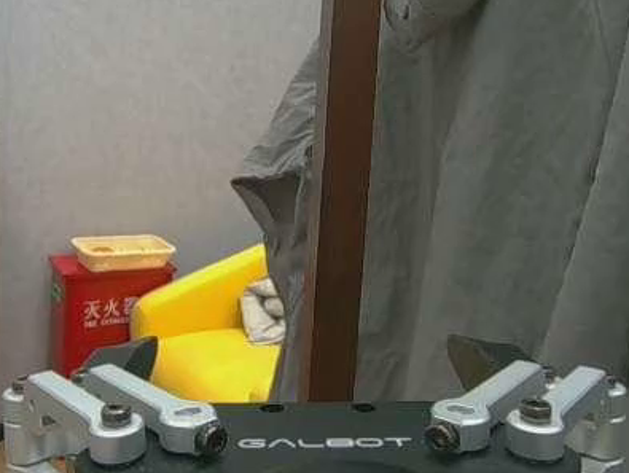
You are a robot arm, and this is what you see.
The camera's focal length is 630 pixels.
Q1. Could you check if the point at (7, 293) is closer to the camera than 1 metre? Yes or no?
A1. No

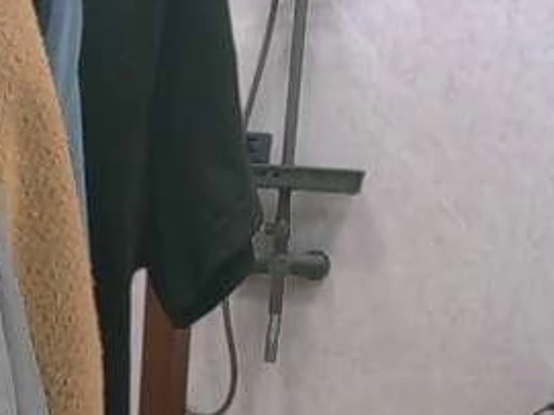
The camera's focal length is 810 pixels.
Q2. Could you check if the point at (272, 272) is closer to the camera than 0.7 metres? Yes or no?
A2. No

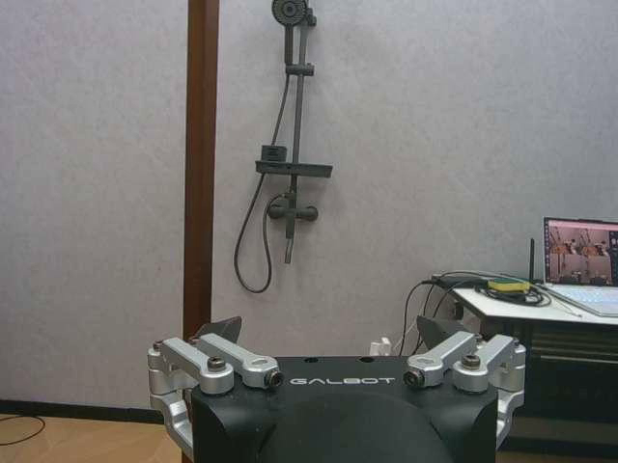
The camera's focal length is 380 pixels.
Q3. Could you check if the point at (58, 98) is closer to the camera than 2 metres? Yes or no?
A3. Yes

